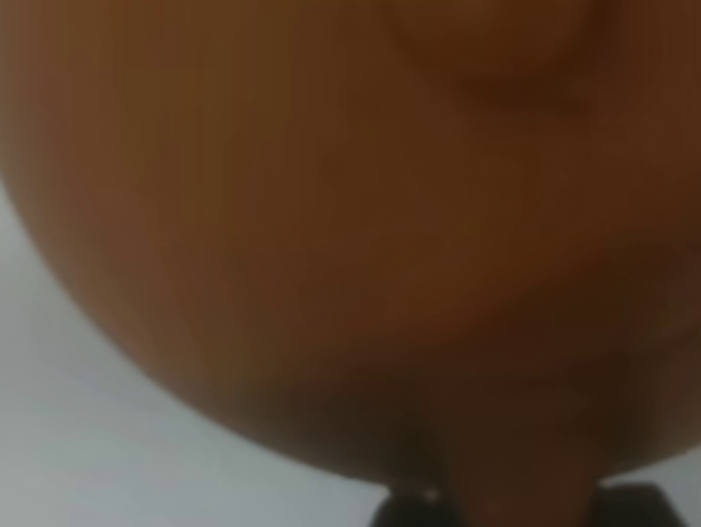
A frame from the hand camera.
Which one is farther, camera-wise: the spot at [35, 288] or the spot at [617, 496]?
The spot at [35, 288] is further.

what's the real distance the spot at [467, 523] to the spot at [35, 288]
Somewhere around 114 mm.

Tell me if the spot at [32, 462] is beyond 160 mm from the camera. (yes/no)
yes

Which is further into the scene, the spot at [467, 523] or the spot at [39, 322]?
The spot at [39, 322], by depth.

How far is the spot at [78, 356] from me, looking through this camera?
Roughly 211 mm.

how far apart the spot at [39, 322] and the spot at [78, 356]
Best guess: 7 mm.

Distance between the spot at [32, 462] and the spot at [617, 496] please
Straight line: 120 mm.

